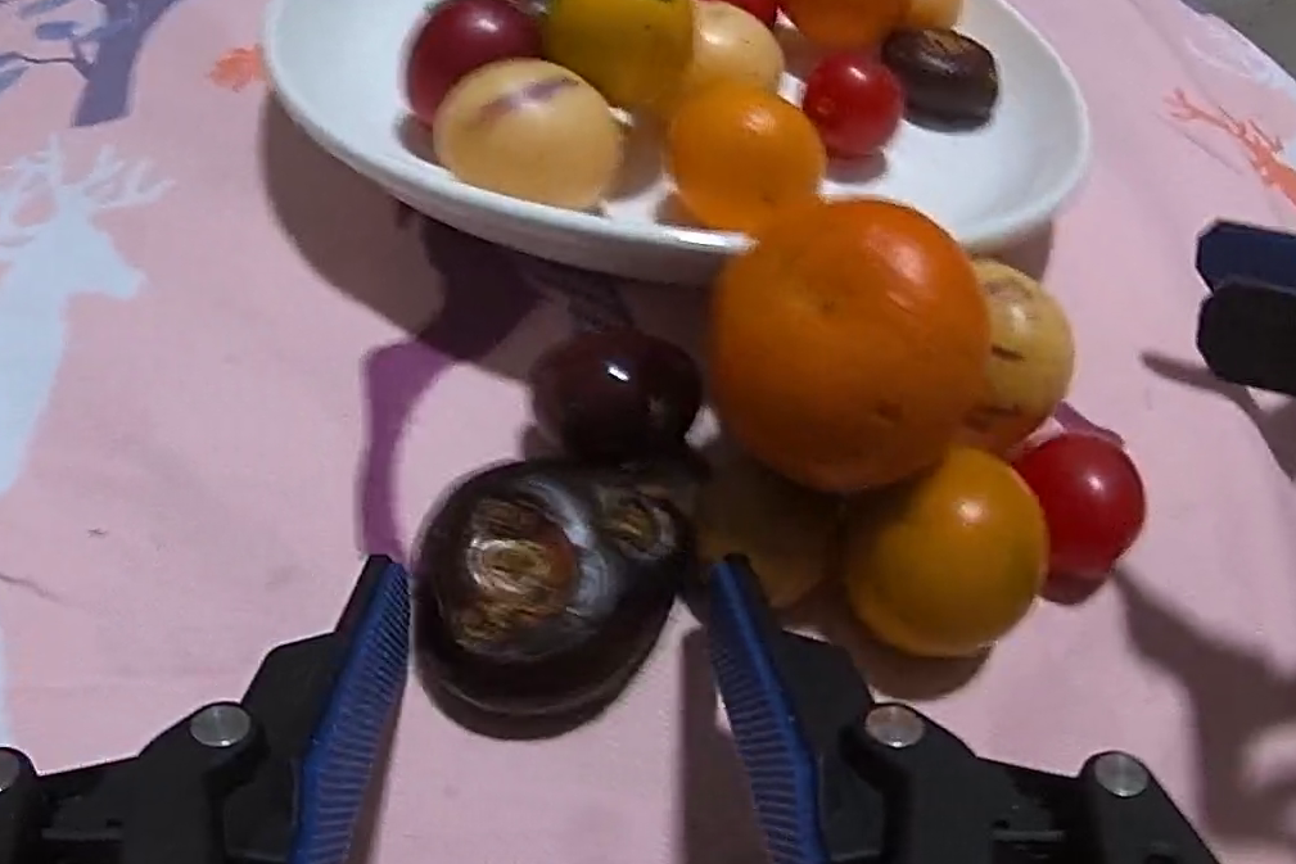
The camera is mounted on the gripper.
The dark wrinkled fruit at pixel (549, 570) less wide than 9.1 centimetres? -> yes
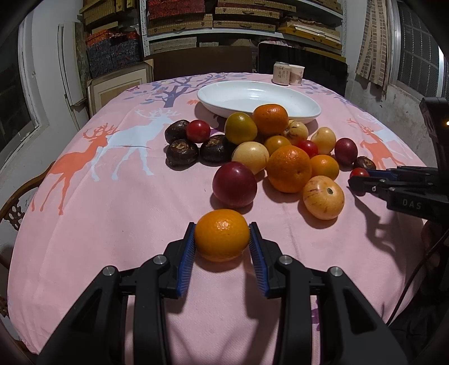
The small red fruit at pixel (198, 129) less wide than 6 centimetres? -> yes
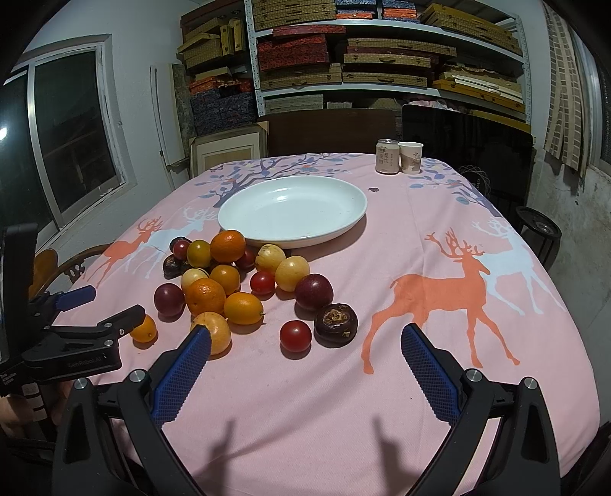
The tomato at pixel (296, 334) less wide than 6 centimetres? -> yes
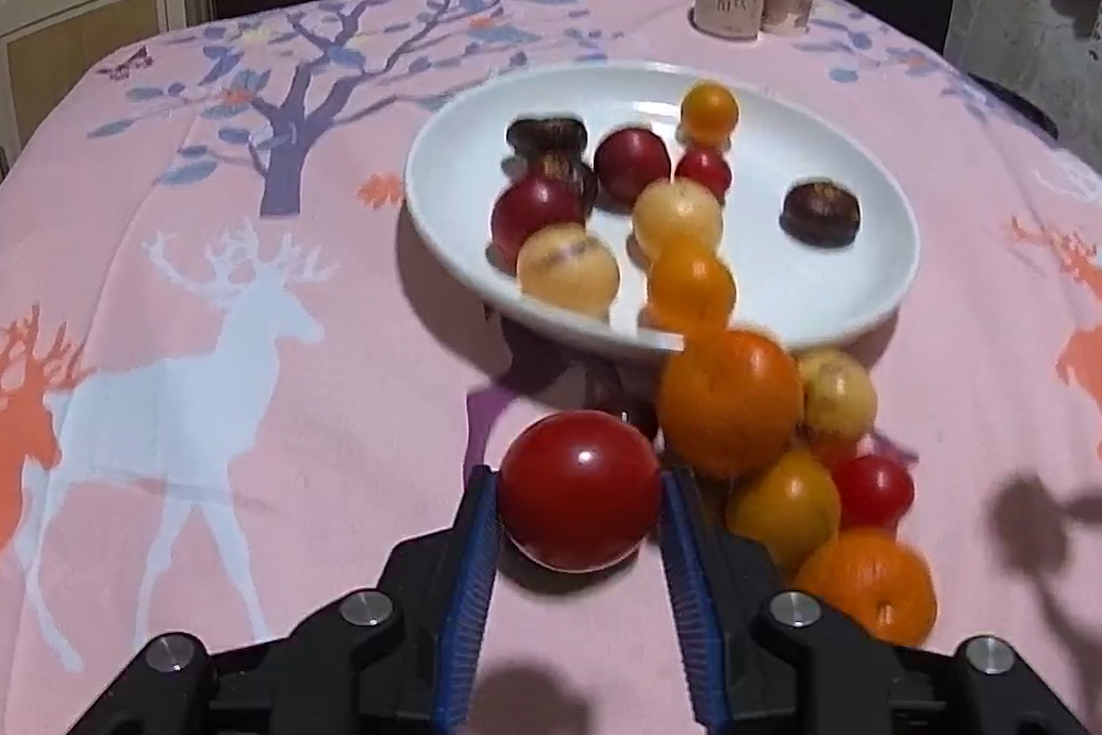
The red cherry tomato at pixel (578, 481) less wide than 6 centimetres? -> yes
